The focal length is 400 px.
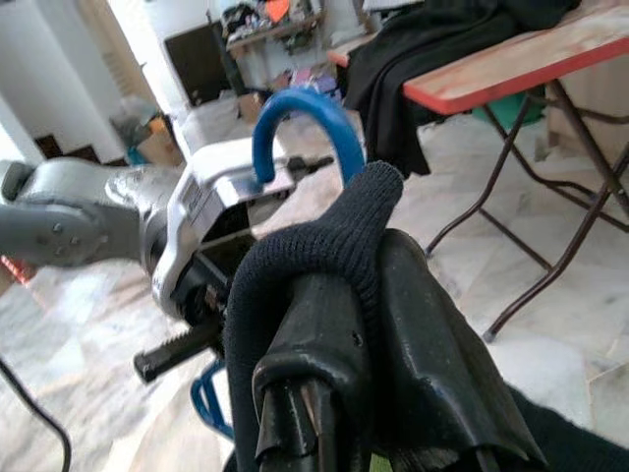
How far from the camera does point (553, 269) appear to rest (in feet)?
2.811

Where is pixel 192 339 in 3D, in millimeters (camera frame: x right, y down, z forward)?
(-61, 54, 198)

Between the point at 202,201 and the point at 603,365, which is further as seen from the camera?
the point at 603,365

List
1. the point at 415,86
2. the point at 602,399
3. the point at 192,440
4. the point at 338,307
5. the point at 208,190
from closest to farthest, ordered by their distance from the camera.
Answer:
1. the point at 338,307
2. the point at 208,190
3. the point at 415,86
4. the point at 602,399
5. the point at 192,440

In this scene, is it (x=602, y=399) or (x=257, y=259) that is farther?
(x=602, y=399)

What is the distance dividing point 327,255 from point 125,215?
0.211 m

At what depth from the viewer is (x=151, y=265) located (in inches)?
9.63

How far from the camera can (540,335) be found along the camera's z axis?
36.15 inches

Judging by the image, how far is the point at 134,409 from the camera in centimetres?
116.0

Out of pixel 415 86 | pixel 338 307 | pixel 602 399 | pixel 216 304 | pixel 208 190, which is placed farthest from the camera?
pixel 602 399

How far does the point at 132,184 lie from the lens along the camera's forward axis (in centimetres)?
25.5

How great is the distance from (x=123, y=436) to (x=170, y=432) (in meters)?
0.148

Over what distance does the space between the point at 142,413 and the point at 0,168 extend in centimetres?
108.6

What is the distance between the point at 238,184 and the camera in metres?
0.166

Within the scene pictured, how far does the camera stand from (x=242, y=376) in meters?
0.080

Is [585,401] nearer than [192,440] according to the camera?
Yes

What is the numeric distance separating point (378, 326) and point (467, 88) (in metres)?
0.572

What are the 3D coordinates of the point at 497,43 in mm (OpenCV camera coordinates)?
(325, -331, 698)

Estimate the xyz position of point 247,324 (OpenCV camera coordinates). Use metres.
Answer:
(-0.013, 0.019, 0.079)

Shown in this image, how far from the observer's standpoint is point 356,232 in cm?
7.1

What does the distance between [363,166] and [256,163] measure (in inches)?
2.25

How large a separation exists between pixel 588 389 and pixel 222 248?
96.4cm

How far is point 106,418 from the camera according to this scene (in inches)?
45.72
